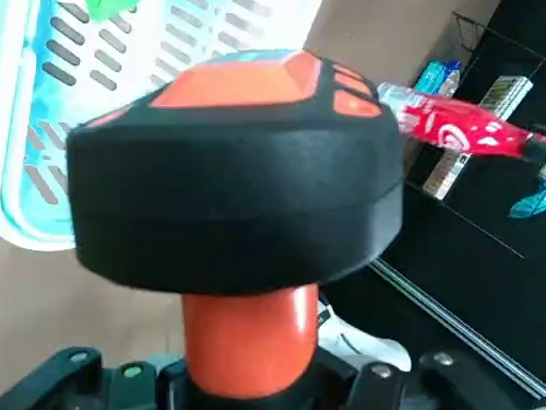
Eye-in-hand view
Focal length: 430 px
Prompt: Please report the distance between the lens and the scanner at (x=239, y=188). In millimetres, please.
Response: Estimated at 68 mm.

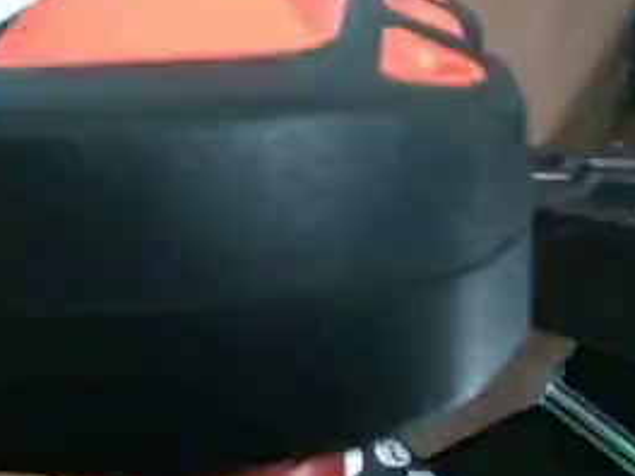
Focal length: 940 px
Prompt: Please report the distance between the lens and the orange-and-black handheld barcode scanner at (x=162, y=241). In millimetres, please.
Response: Estimated at 67 mm.

